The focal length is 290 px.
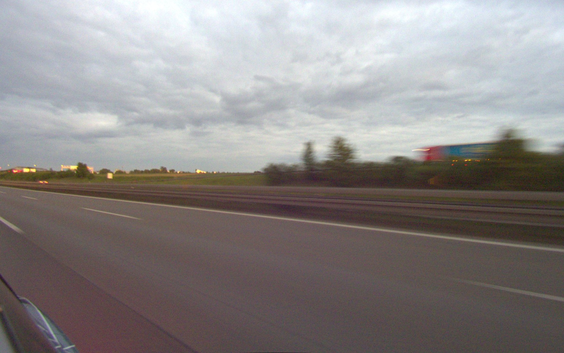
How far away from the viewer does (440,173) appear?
34088mm

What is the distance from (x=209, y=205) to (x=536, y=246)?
1394 centimetres

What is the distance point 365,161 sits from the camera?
42.2 m

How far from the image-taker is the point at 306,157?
162 ft

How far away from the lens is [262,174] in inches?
2100

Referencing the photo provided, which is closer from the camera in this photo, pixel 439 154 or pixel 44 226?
pixel 44 226

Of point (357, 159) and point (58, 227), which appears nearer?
point (58, 227)

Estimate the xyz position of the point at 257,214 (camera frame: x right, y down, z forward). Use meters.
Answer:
(-0.88, 1.66, 12.74)

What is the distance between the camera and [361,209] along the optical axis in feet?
33.3

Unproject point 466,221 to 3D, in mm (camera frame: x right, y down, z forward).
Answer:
(6533, 1558, 10127)

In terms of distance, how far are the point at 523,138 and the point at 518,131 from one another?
0.92 metres

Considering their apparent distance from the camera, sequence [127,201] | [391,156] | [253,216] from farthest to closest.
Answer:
[391,156] > [127,201] > [253,216]

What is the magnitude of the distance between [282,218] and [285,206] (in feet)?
6.67

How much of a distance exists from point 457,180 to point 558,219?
108ft

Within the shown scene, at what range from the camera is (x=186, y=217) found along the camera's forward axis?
11.9 meters

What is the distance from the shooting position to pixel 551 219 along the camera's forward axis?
7.02m

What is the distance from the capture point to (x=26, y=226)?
9.78 meters

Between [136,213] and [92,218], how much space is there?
2.00 meters

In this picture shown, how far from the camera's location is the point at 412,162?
37651mm

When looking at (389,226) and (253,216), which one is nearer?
(389,226)

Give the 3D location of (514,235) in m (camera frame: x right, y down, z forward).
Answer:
(6.32, 1.54, 7.83)

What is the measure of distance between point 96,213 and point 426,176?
109 ft

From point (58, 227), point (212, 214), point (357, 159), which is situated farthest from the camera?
point (357, 159)
